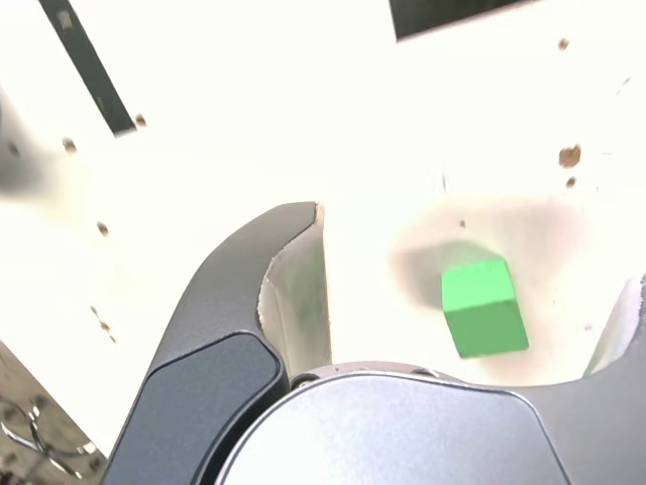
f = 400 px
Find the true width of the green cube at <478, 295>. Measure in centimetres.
4.0 centimetres

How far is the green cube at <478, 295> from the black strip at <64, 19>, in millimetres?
291 millimetres

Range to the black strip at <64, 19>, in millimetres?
227 millimetres

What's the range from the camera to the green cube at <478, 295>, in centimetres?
23.1 centimetres

